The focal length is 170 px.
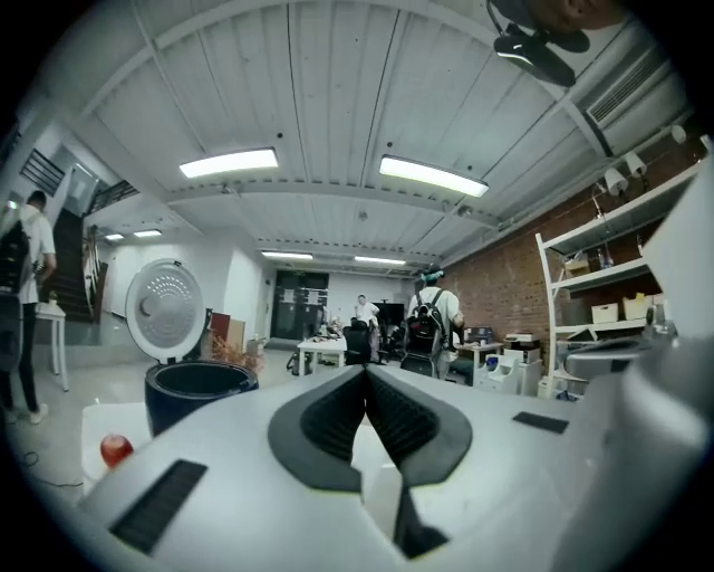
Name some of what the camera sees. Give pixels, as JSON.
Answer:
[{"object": "cooker", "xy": [199, 384]}]

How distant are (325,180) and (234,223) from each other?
237.4 centimetres

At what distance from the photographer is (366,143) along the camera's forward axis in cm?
148.8

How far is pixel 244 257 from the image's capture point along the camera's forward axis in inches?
133.33

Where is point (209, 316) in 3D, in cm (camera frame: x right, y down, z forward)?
(-252.0, 54.2, 218.1)

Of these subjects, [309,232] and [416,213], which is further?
[309,232]

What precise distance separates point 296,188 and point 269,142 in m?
0.694

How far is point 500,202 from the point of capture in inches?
80.03

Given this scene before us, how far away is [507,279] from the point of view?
225.8cm

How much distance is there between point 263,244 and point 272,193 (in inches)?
87.60

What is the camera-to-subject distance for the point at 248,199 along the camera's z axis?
7.466ft

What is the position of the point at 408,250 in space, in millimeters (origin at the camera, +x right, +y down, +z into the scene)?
(1155, -817, 4019)

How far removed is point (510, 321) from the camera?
2.127 metres

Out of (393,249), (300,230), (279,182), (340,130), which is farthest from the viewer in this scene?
(393,249)

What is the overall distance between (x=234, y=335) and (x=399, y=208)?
153.28 inches

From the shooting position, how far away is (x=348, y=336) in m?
2.597

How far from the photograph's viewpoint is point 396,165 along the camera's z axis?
1.365 meters

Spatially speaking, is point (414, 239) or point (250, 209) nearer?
point (250, 209)
